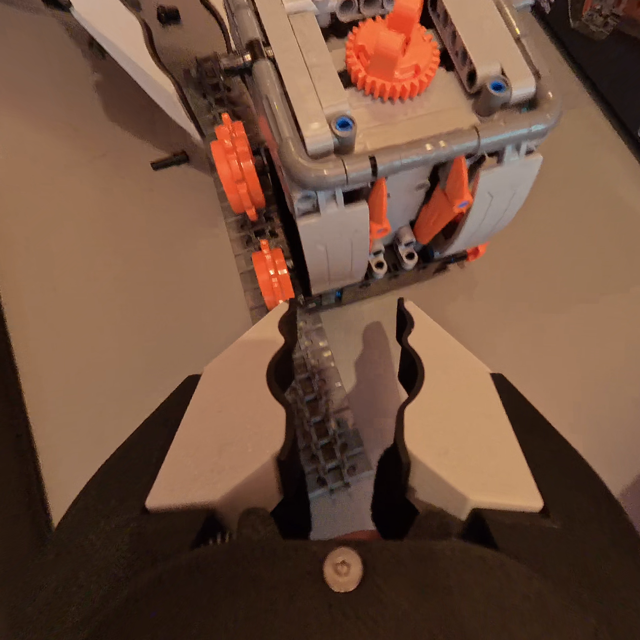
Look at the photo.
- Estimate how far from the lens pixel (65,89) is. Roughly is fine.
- 0.27 m
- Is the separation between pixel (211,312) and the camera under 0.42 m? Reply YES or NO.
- YES
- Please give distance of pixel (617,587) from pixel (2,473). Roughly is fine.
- 0.24 m
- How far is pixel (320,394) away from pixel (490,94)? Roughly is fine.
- 0.15 m
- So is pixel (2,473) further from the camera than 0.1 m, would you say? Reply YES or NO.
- YES
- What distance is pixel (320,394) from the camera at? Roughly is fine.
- 0.18 m
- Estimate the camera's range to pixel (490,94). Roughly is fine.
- 0.10 m
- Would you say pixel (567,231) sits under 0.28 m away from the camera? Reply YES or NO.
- YES
